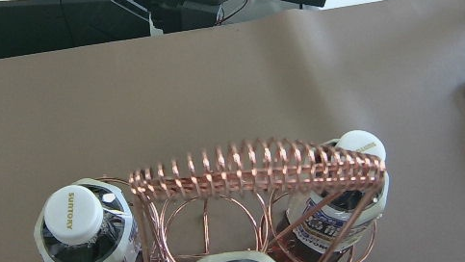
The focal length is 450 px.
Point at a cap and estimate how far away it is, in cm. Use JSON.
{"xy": [72, 211], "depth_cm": 24.6}
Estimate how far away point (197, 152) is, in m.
0.501
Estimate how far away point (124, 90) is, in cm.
54.0
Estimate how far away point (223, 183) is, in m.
0.189
